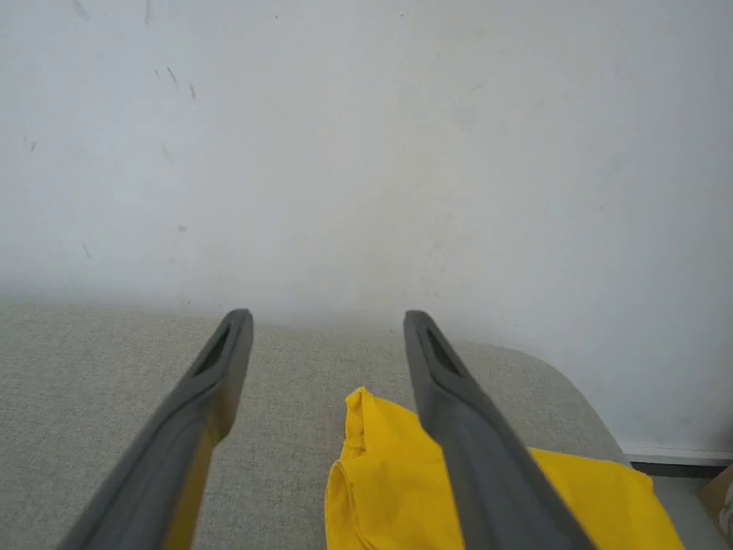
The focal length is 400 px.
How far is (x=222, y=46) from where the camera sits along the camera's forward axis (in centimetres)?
34.3

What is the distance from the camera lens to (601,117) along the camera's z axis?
39.9 centimetres

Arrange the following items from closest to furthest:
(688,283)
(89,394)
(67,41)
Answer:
(89,394) < (67,41) < (688,283)

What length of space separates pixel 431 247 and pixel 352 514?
0.31 meters

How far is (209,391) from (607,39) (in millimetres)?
441

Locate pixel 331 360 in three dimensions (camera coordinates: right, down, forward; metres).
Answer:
(-0.034, 0.079, 0.370)

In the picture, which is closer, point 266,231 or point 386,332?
point 266,231

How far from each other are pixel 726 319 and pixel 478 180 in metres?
0.41

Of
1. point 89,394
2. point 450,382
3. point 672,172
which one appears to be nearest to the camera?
point 450,382

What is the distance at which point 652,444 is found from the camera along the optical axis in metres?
0.71

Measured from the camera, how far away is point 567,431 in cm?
35.9

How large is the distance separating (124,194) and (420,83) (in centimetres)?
33.4

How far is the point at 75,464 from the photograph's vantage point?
23.4 centimetres

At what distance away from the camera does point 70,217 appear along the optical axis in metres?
0.43

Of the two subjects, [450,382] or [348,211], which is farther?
[348,211]

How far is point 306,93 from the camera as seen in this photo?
1.216 ft

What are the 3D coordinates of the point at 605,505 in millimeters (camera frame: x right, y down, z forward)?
(152, 147, 263)

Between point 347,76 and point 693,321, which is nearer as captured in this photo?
point 347,76

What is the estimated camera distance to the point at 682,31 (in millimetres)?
360

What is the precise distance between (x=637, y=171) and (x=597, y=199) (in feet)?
0.15

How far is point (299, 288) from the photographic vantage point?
499mm

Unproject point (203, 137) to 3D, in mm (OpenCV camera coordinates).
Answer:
(-166, -140, 387)

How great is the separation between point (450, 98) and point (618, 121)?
16.8cm
